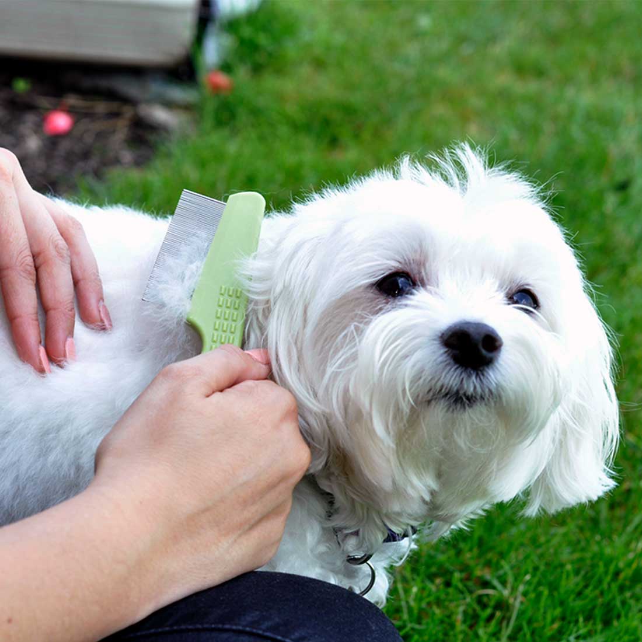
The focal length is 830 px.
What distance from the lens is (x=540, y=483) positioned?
1500 mm

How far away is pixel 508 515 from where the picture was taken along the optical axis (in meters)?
2.04

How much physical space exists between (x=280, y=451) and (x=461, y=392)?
28cm

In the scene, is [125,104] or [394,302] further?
[125,104]

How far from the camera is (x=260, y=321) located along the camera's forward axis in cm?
137

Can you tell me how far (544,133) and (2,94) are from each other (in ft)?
7.55

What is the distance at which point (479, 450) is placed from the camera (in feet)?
4.24

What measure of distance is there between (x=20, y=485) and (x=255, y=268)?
1.66 ft

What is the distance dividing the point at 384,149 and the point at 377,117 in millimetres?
305

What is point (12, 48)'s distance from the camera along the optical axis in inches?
140

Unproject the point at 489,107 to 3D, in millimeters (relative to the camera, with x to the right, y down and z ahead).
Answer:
(776, -983, 3822)

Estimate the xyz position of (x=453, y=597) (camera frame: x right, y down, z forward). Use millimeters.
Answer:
(297, 619, 1860)

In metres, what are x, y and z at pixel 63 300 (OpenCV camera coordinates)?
(-0.41, -0.03, 1.34)

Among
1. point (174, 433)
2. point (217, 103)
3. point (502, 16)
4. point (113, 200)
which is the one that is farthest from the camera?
point (502, 16)

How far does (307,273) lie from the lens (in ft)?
4.29

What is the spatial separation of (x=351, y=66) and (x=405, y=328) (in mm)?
3007

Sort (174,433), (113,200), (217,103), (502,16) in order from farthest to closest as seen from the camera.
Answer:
(502,16) > (217,103) > (113,200) > (174,433)

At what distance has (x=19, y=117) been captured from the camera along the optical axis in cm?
341

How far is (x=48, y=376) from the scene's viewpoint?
1.30m

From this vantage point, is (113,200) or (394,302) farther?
(113,200)

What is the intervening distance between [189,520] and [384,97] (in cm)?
299

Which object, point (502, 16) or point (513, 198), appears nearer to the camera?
point (513, 198)

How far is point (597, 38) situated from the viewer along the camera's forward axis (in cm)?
462
